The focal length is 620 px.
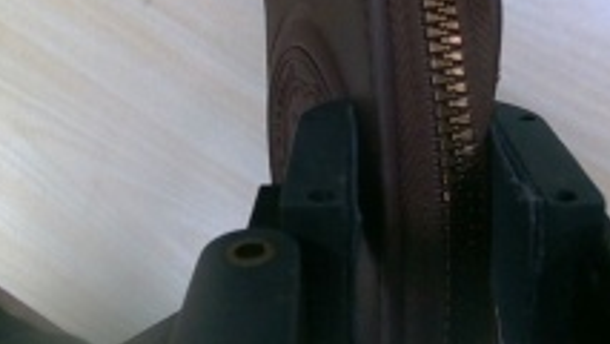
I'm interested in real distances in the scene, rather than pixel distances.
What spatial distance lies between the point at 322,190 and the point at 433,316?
0.029 metres

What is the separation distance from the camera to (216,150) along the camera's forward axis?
262mm

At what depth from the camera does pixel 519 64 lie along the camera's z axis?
8.90 inches

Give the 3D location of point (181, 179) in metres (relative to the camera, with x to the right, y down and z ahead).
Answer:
(-0.051, 0.002, 0.269)

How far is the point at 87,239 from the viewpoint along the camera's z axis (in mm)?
286

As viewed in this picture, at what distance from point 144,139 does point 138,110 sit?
12 mm

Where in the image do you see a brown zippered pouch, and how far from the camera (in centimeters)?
(405, 44), 9.3 centimeters

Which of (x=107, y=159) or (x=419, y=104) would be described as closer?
(x=419, y=104)

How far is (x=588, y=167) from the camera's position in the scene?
9.03 inches

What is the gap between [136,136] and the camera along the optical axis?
0.270 m

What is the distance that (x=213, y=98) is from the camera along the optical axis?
10.15 inches

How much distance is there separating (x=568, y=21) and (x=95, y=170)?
203 mm

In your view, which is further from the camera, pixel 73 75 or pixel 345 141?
pixel 73 75

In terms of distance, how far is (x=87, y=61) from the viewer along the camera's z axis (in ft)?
0.877

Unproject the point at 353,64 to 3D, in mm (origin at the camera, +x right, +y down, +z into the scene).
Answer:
(9, -19, 110)

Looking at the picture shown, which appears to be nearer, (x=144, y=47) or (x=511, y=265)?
(x=511, y=265)

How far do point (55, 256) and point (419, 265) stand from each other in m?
0.238

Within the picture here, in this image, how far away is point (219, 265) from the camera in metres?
0.071
